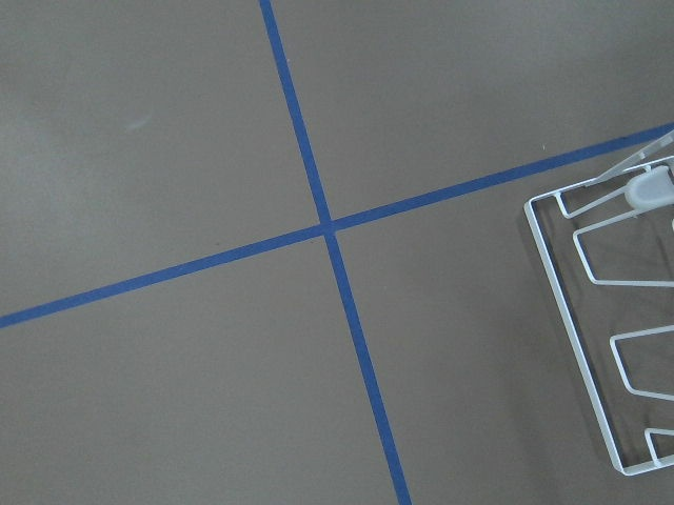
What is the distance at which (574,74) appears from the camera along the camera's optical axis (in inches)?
17.00

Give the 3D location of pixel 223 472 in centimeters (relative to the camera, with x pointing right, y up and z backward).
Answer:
(-9.5, -18.3, -40.8)

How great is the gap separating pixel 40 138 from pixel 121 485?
0.323 metres

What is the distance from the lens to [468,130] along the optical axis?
0.432 m

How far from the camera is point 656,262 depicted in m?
0.404

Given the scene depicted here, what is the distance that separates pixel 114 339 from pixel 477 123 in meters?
0.372

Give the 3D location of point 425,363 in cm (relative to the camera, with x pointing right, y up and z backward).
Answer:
(7.4, -9.1, -40.8)

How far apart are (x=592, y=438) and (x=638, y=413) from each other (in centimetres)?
4.2

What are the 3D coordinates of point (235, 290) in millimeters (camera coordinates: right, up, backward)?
(-89, -32, -427)

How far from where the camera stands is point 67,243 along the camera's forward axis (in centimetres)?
44.3

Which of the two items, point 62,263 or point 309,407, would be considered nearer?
point 309,407

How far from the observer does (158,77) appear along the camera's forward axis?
45.8cm

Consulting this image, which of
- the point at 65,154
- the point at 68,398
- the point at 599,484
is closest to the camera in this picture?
the point at 599,484

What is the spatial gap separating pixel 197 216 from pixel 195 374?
5.45 inches

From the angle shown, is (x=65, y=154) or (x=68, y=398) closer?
(x=68, y=398)

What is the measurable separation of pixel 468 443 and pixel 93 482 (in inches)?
12.50

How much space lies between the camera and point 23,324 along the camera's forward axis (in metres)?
0.437

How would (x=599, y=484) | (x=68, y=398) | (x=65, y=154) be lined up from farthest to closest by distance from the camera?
(x=65, y=154) > (x=68, y=398) > (x=599, y=484)

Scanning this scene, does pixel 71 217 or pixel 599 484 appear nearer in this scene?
pixel 599 484

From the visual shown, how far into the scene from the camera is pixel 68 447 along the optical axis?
42.0 centimetres

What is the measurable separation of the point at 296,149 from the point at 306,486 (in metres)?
0.288

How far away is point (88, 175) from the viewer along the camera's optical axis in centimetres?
45.0

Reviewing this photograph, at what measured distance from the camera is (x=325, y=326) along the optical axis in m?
0.418
